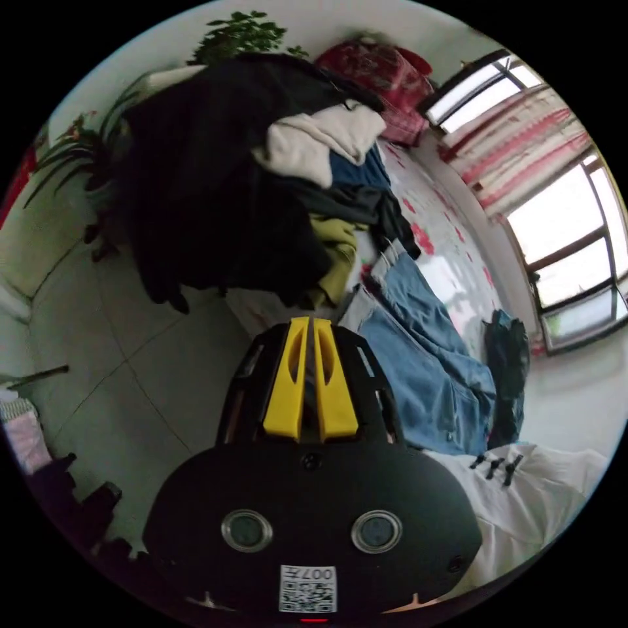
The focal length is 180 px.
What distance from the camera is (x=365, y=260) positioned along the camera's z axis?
435 millimetres

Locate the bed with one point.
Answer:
(445, 261)

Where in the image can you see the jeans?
(424, 353)

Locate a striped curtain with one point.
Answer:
(523, 151)

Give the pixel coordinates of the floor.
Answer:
(117,366)
